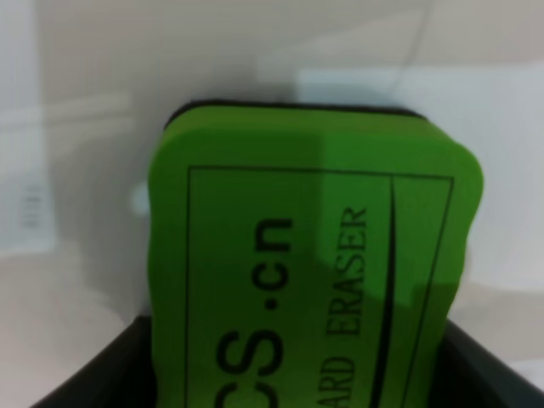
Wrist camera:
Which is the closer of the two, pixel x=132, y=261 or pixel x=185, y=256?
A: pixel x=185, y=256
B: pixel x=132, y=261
A
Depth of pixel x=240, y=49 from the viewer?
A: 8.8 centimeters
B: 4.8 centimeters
A
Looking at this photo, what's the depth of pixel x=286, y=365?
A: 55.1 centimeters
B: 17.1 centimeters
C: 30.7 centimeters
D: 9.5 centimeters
D
